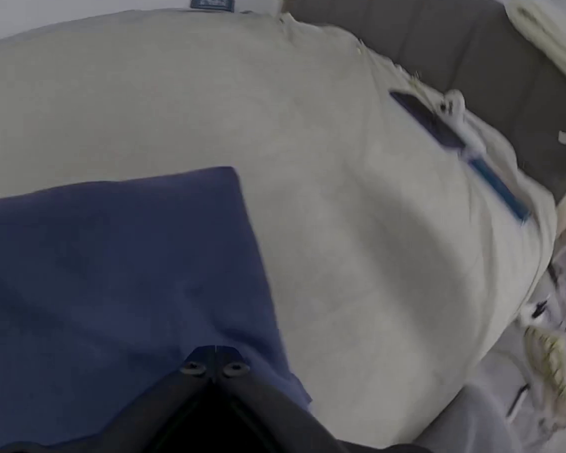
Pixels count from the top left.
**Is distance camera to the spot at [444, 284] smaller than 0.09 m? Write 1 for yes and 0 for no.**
0

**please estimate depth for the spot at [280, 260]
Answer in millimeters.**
about 177 mm

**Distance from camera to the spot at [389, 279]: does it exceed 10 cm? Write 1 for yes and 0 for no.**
1

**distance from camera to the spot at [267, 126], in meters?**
about 0.270 m

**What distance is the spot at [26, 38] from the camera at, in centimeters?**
about 33.2 cm

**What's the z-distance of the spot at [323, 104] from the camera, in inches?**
about 13.4 in

